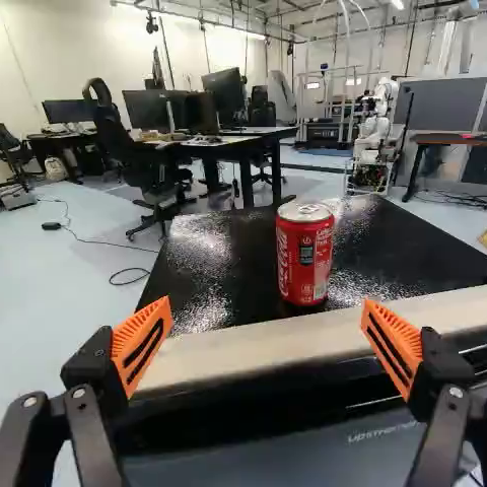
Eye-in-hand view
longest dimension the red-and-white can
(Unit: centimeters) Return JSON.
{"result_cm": 11.0}
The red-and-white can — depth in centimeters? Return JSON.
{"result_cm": 22.8}
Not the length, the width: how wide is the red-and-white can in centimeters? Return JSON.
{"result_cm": 5.5}
